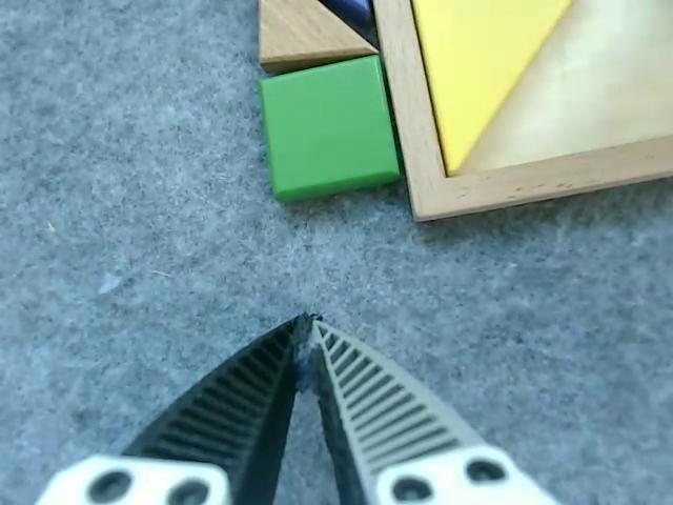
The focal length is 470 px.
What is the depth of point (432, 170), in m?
0.123
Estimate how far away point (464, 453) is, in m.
0.076
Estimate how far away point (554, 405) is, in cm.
12.3
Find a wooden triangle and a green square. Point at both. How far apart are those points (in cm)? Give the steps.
Wooden triangle: pixel (305, 32), depth ≈ 13.2 cm
Green square: pixel (327, 126), depth ≈ 12.9 cm
Difference across the image ≈ 2.8 cm
Depth difference = 13.2 − 12.9 = 0.3 cm
Straight-line distance = √(difference across the image² + depth difference²) = √(2.8² + 0.3²) = 2.8 cm
